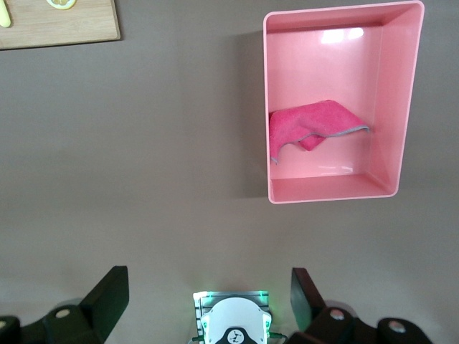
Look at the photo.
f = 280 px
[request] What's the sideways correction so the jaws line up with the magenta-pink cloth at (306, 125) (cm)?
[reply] 15.6 to the right
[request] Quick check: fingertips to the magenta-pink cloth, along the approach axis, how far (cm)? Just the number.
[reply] 37.0
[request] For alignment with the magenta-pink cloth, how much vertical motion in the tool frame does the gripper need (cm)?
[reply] 10.8 up
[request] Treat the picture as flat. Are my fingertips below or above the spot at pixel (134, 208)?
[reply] below
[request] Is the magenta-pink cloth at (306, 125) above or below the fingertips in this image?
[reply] above
